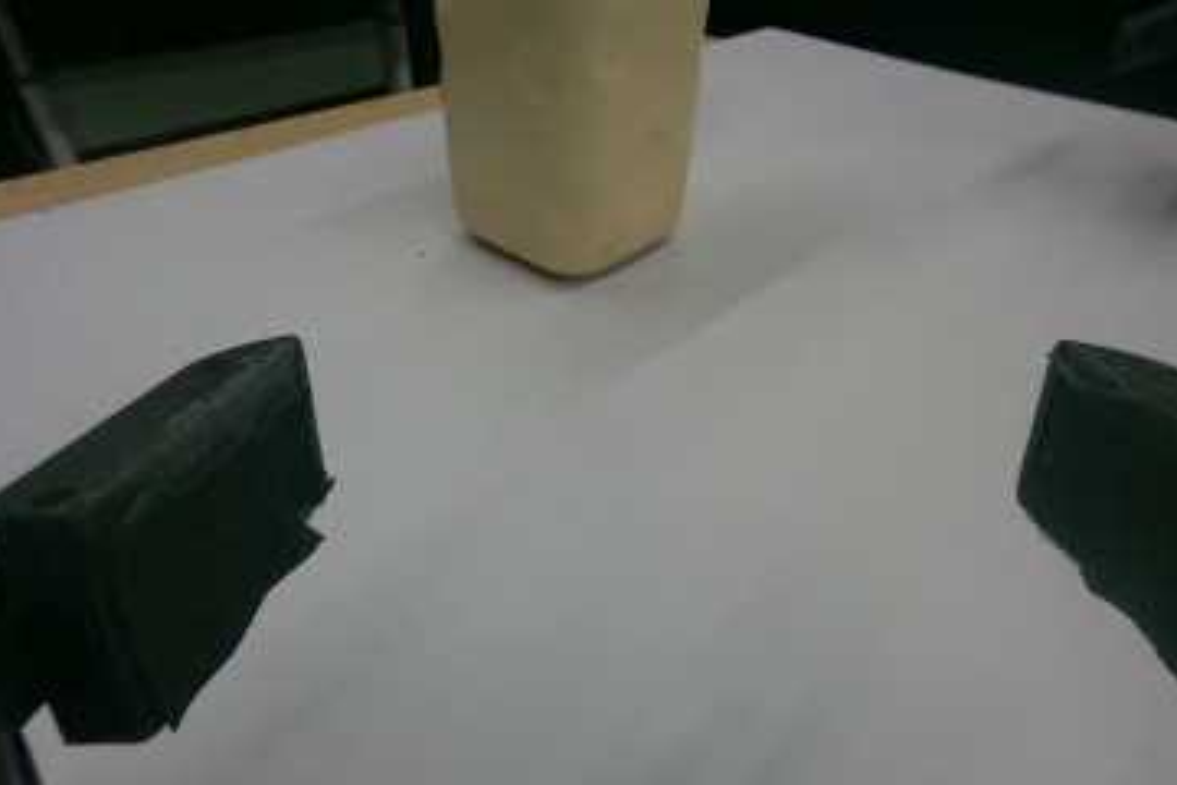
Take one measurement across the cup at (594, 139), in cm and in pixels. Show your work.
Actual size: about 9.7 cm
Edge pixels: (446, 139), (691, 139)
Apparent size = 691 - 446 = 245 px
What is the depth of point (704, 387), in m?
0.24
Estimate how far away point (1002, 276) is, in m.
0.32
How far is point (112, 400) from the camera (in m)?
0.22
